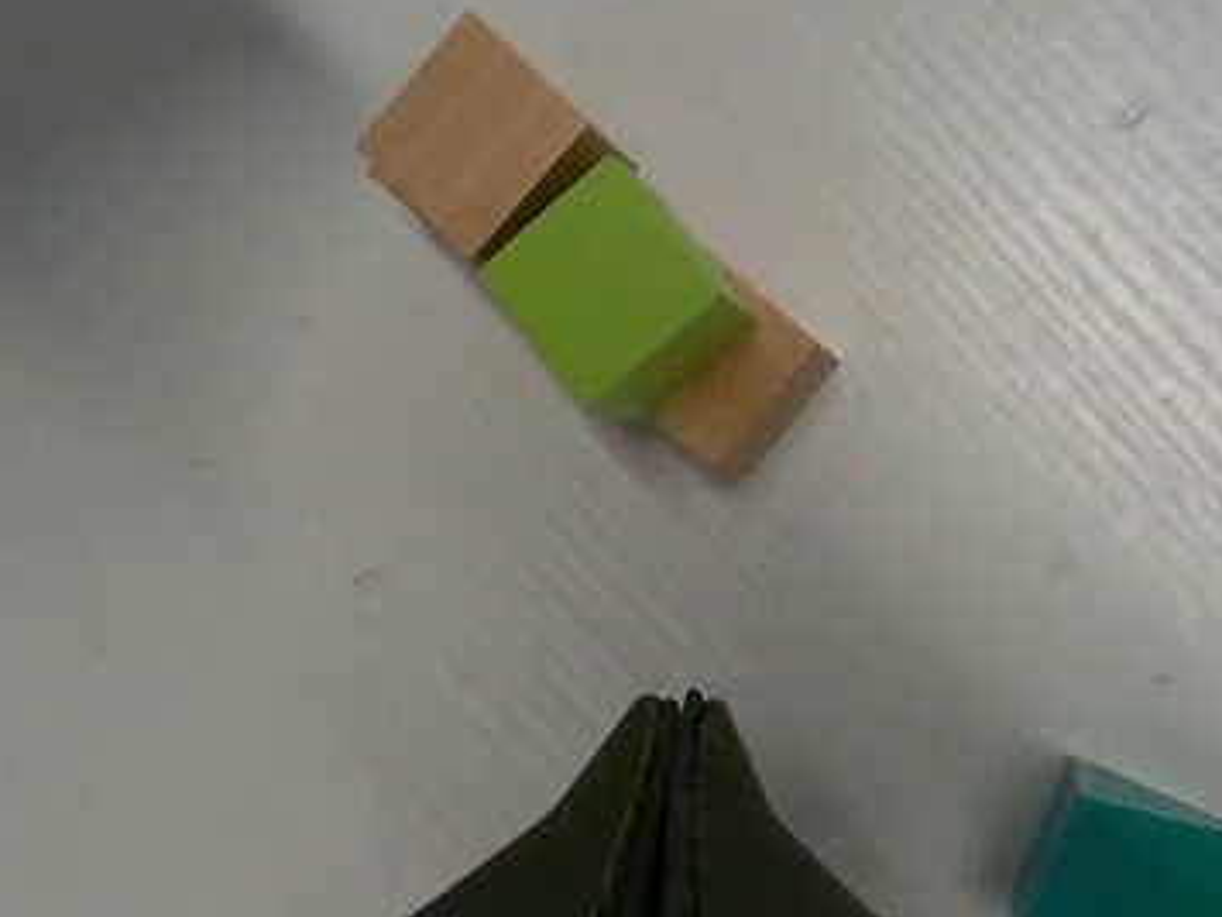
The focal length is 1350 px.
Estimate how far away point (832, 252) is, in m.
0.221
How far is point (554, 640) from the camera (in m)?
0.235
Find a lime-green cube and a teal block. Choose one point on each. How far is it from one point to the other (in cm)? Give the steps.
Lime-green cube: at (626, 307), depth: about 17.9 cm
Teal block: at (1131, 880), depth: about 19.3 cm
Difference in the image plane: about 10.7 cm
Depth difference = 19.3 - 17.9 = 1.4 cm
Distance = sqrt(difference in the image plane^2 + depth difference^2) = sqrt(10.7^2 + 1.4^2) = 10.8 cm
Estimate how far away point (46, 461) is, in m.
0.256
